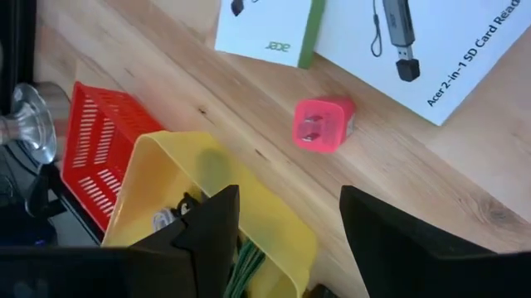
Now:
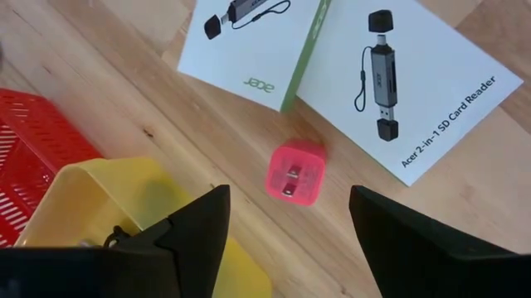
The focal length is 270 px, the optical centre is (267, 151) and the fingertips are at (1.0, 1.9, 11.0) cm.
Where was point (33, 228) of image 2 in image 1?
[125, 194]
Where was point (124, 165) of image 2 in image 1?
[184, 136]
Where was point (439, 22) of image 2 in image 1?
out of view
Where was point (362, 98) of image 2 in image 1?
[378, 42]
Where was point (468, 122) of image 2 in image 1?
[500, 45]
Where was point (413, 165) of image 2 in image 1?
[440, 102]
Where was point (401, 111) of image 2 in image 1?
[421, 49]
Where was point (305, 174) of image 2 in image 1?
[327, 122]
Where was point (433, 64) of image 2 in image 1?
out of view
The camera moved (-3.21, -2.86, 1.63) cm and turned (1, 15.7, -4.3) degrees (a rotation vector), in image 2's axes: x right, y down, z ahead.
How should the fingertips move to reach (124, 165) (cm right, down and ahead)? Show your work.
Match in image 1: (184, 136)
Lens distortion: small
Corrected for the turn = (184, 136) rotated by (-1, -15.7, 4.3) degrees = (95, 129)
Parallax in y = 129 - 165 = -36 px
Pixels from centre = 129 - 151 = -22 px
Depth = (focal length × move down - pixels from centre × move ahead) / parallax = (270 × (-2.86) - (-22) × 1.63) / (-36) = (-772.2 - (-35.86)) / (-36) = -736.34 / (-36) = 20.5 cm
Right of the camera = (x - centre x) × depth / focal length = (124 - 267) × 20.5 / 270 = -10.9 cm
Down from the camera = (y - centre y) × depth / focal length = (165 - 151) × 20.5 / 270 = 1.1 cm
Offset = (right, down, depth) - fingertips = (-10.9, 1.1, 20.5) - (1.0, 1.9, 11.0) = (-11.9, -0.8, 9.5) cm
Between the fingers? no
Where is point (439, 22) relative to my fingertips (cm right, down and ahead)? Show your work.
Match in image 1: out of view, so can't triangulate
Estimated depth ≈ 14.8 cm
Right of the camera ≈ 9.6 cm
Down from the camera ≈ -7.2 cm
Offset = (right, down, depth) - fingertips = (9.6, -7.2, 14.8) - (1.0, 1.9, 11.0) = (8.6, -9.1, 3.8) cm
Between the fingers? no
